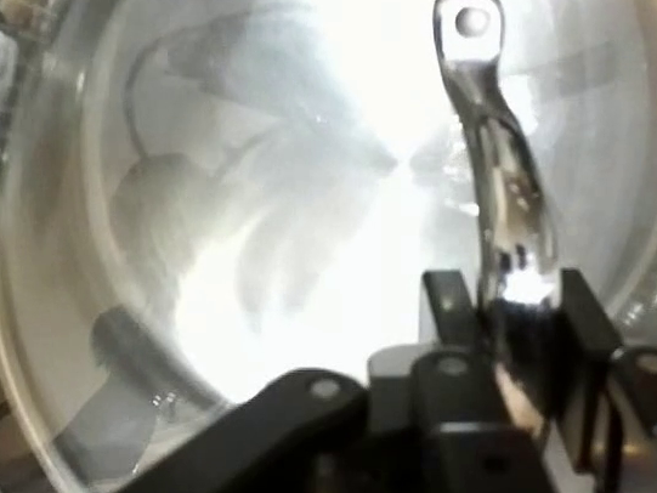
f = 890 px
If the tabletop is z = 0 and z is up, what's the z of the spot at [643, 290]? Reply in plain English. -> Its height is 1.9 cm.
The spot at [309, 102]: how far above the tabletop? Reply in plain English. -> It's 0.0 cm up.
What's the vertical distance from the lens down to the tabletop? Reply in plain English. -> It's 30.9 cm up.
